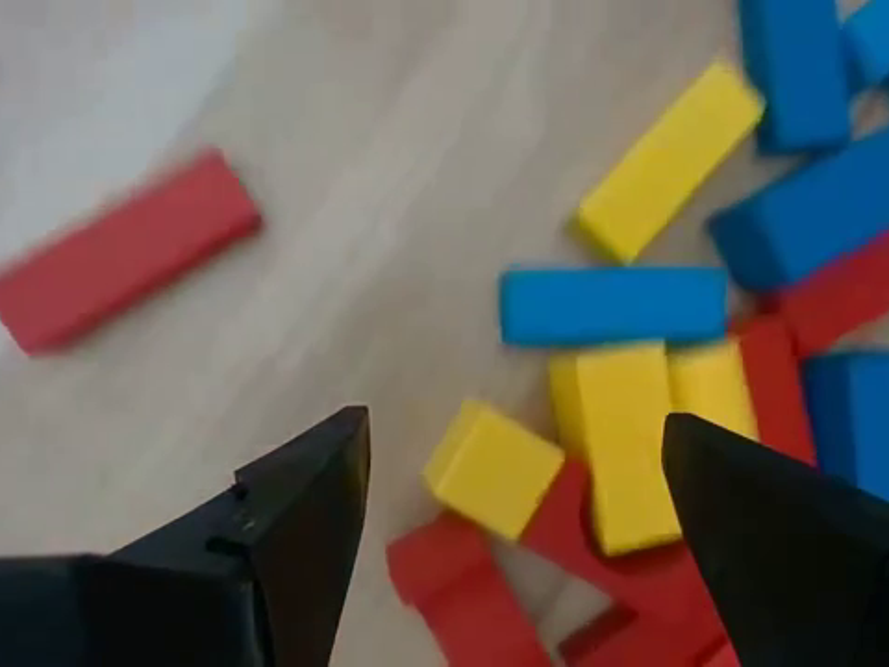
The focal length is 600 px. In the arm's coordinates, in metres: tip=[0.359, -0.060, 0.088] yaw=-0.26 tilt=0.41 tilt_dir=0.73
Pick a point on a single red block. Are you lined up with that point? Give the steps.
Single red block: pixel (119, 251)
Where the gripper would land: (432, 394)
Offset right in the picture ≈ -0.091 m
Offset up in the picture ≈ 0.044 m
Picture right, in the arm's axes = (cos(yaw), sin(yaw)) = (cos(-0.26), sin(-0.26)) = (0.966, -0.257)
Picture up, in the arm's axes = (-sin(yaw), cos(yaw)) = (0.257, 0.966)
Move = offset right · picture right + offset up · picture up = -0.091 · (0.966, -0.257) + 0.044 · (0.257, 0.966) = (-0.077, 0.066) m
Goal = tip + move = (0.359, -0.060) + (-0.077, 0.066) = (0.282, 0.006) m
Distance to move = √((-0.077)² + 0.066²) = 0.101 m
Lined up (within 0.02 m)? 0.101 ≥ 0.02, so no
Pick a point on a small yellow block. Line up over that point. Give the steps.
Small yellow block: pixel (497, 469)
Where the gripper would land: (432, 394)
Offset right in the picture ≈ 0.014 m
Offset up in the picture ≈ -0.019 m
Picture right, in the arm's axes = (cos(yaw), sin(yaw)) = (cos(-0.26), sin(-0.26)) = (0.966, -0.257)
Picture up, in the arm's axes = (-sin(yaw), cos(yaw)) = (0.257, 0.966)
Move = offset right · picture right + offset up · picture up = 0.014 · (0.966, -0.257) + (-0.019) · (0.257, 0.966) = (0.009, -0.022) m
Goal = tip + move = (0.359, -0.060) + (0.009, -0.022) = (0.368, -0.082) m
Distance to move = √(0.009² + (-0.022)²) = 0.024 m
Lined up already (within 0.02 m)? 0.024 ≥ 0.02, so no
